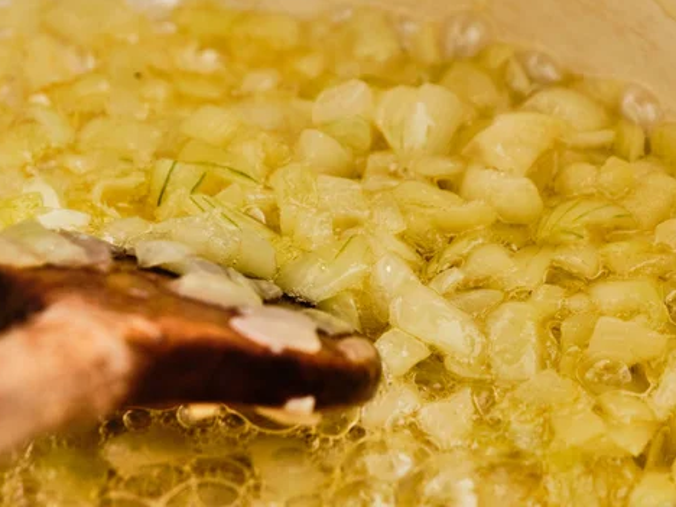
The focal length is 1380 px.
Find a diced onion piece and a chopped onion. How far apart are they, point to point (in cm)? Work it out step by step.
Diced onion piece: pixel (35, 247), depth: about 18.9 cm
Chopped onion: pixel (278, 328), depth: about 18.9 cm
Difference across the image: about 3.5 cm
Depth difference = 18.9 - 18.9 = 0.0 cm
Distance = sqrt(difference across the image^2 + depth difference^2) = sqrt(3.5^2 + 0.0^2) = 3.5 cm
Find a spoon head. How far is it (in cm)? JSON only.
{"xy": [188, 334], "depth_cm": 18.1}
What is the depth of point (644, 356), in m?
0.214
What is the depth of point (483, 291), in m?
0.224
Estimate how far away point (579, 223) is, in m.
0.233
